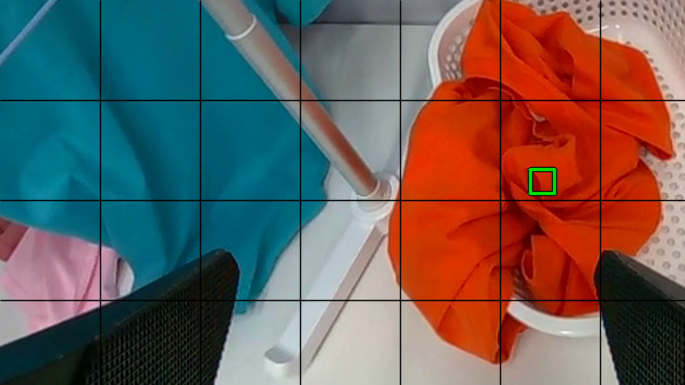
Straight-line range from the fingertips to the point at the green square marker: 33.9 cm.
